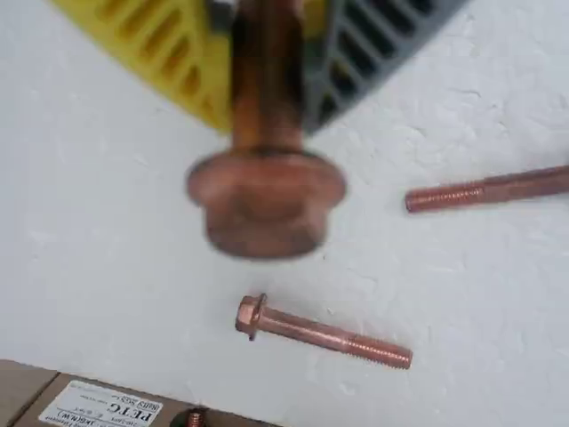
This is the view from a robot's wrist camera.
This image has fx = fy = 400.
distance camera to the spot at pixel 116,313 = 23.7 cm
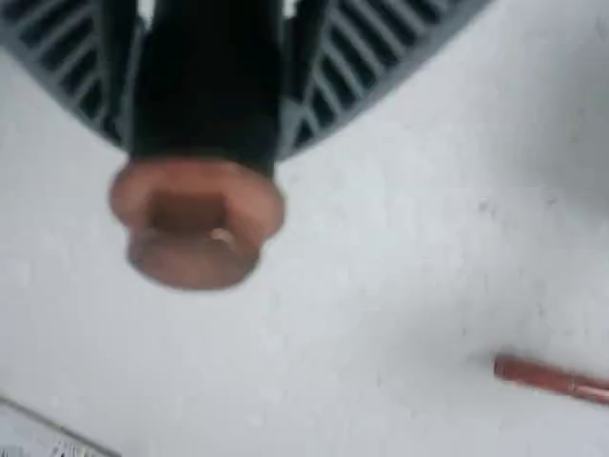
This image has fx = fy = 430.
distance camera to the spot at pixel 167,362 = 28.6 cm
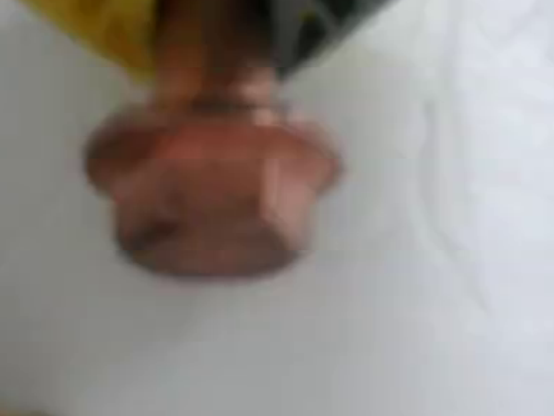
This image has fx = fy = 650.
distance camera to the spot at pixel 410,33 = 11.7 cm
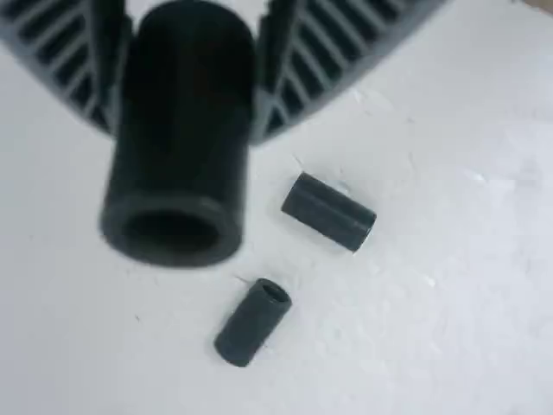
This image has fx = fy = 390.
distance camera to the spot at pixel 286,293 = 30.1 cm
